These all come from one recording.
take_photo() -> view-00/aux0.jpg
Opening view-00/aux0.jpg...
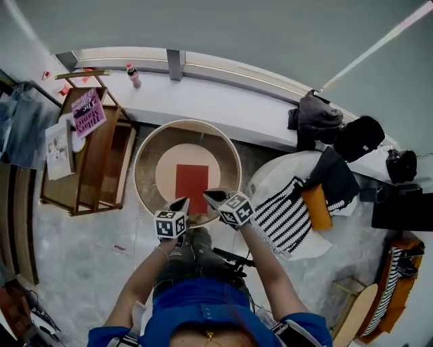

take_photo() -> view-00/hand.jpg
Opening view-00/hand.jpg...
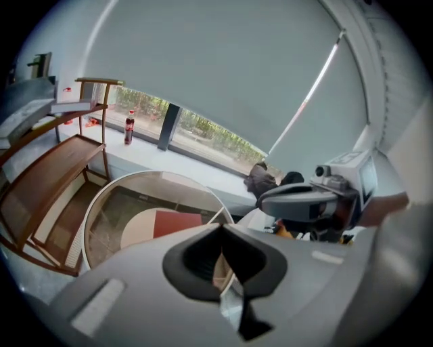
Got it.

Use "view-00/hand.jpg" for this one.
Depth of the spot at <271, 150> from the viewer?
84.5 cm

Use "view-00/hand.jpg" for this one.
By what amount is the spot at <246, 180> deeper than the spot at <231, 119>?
34.8 cm

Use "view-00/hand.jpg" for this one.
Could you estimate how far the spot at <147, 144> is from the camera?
69.2 cm

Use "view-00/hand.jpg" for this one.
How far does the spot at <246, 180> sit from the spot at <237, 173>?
11.6 cm

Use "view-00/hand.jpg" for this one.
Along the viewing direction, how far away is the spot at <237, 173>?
104.9 cm

